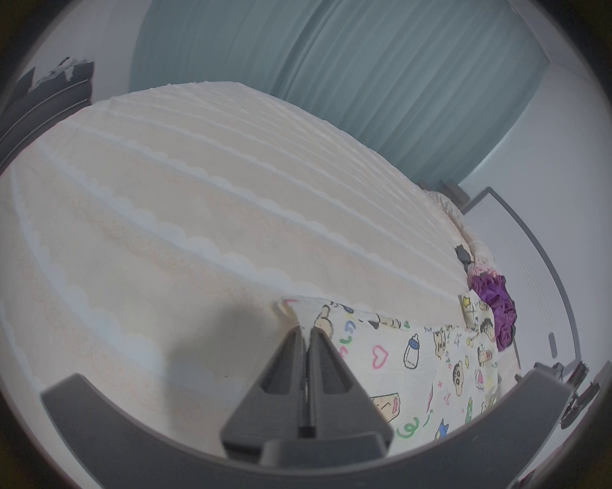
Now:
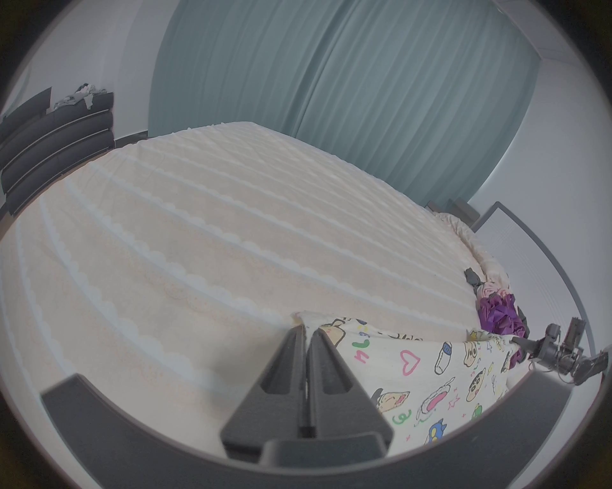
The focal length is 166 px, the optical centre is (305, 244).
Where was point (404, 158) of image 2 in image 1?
[398, 132]
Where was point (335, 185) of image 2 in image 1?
[325, 143]
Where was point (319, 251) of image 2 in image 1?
[306, 196]
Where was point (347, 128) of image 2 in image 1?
[341, 95]
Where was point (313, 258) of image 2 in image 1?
[298, 202]
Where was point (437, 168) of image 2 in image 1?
[431, 146]
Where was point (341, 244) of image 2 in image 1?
[332, 195]
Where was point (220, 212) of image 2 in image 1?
[188, 148]
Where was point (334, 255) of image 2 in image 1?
[323, 203]
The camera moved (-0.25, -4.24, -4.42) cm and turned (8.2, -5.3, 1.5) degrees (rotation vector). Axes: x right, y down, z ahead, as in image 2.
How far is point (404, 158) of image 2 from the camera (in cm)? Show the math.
Same point in image 1: (398, 132)
Lens distortion: too large to triangulate
Depth by eye ≈ 108.0 cm
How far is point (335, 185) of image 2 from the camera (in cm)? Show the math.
Same point in image 1: (325, 143)
Lens distortion: too large to triangulate
Depth by eye ≈ 51.6 cm
